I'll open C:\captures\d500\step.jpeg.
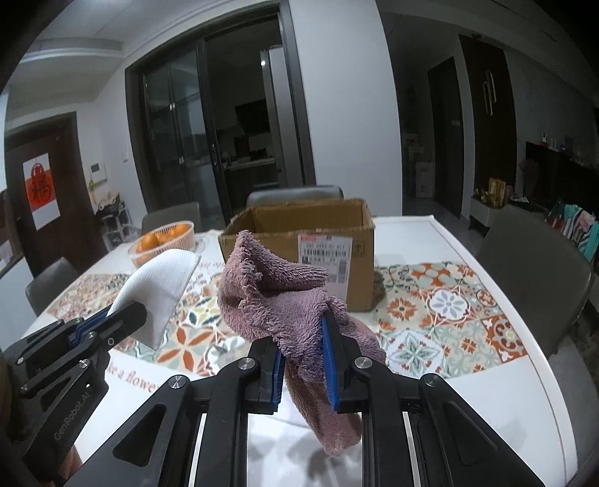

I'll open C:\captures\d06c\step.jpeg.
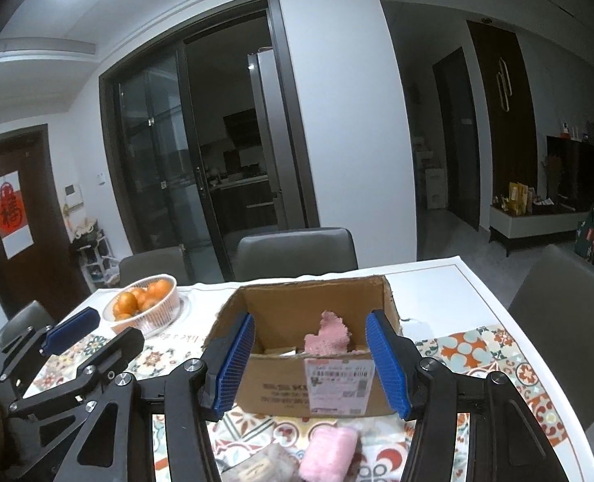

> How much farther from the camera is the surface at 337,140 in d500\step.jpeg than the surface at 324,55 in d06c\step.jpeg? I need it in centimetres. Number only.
20.2
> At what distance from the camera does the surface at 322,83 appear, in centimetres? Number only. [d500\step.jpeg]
113.8
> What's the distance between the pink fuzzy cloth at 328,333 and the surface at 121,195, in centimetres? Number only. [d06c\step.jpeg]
202.7
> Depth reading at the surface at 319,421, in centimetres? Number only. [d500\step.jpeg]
10.6
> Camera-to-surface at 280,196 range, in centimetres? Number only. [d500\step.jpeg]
80.2
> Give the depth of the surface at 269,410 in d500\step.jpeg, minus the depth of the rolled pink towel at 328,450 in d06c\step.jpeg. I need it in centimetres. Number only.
-14.0
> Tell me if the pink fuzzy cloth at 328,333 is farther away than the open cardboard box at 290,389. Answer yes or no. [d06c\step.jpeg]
Yes
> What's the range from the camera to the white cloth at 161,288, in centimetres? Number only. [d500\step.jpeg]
13.5
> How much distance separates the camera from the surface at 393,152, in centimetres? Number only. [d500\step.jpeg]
129.7
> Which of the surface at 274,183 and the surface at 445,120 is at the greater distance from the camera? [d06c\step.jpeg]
surface at 445,120
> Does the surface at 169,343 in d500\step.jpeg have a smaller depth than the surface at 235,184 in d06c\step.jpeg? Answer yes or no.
Yes
